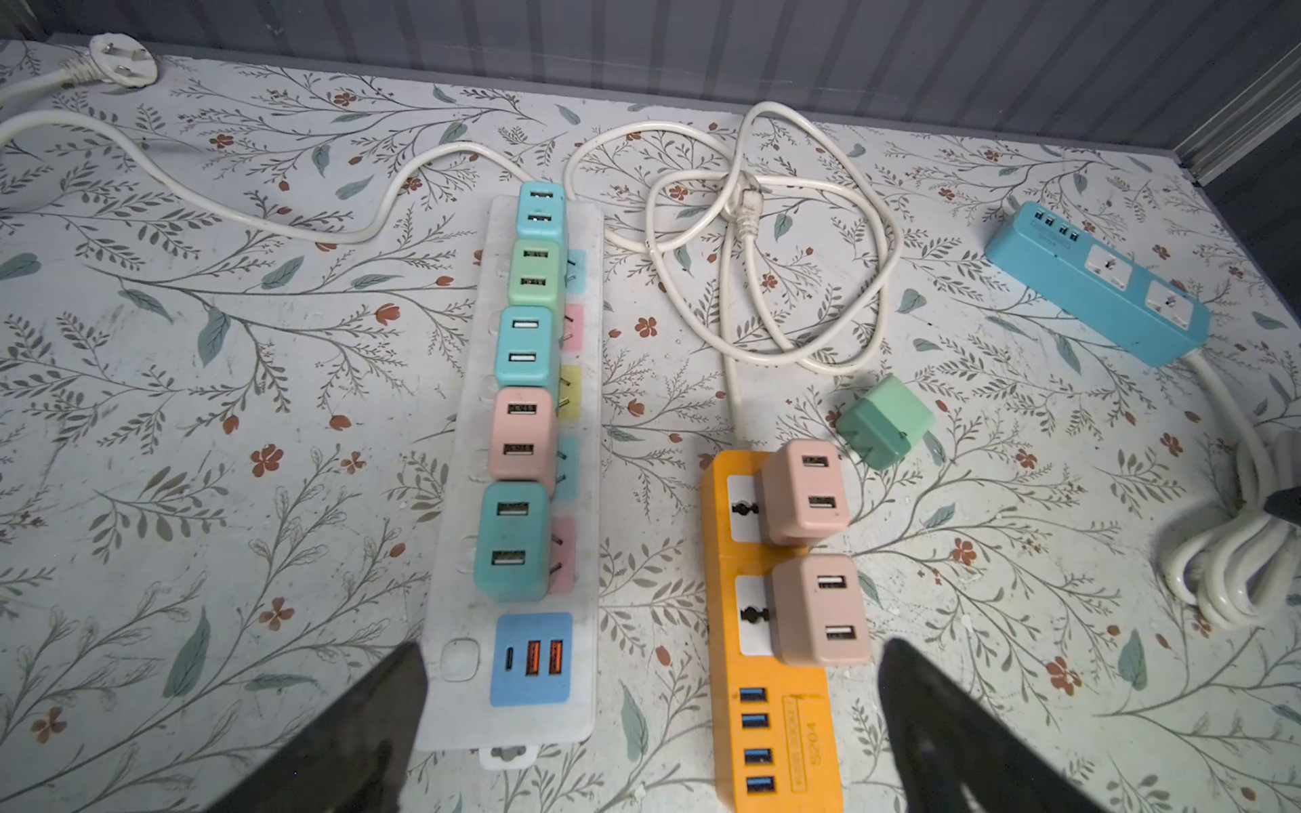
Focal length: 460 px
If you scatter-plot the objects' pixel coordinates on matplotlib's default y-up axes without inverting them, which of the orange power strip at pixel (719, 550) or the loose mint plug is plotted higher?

the orange power strip

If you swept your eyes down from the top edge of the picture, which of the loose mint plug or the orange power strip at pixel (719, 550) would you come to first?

the loose mint plug

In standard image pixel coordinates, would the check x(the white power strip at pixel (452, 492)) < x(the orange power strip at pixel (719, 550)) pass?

yes

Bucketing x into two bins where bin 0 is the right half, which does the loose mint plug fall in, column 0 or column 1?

column 0

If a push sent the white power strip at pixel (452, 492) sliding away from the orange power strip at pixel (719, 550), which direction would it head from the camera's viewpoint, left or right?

left

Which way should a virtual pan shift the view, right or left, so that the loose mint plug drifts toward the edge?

left

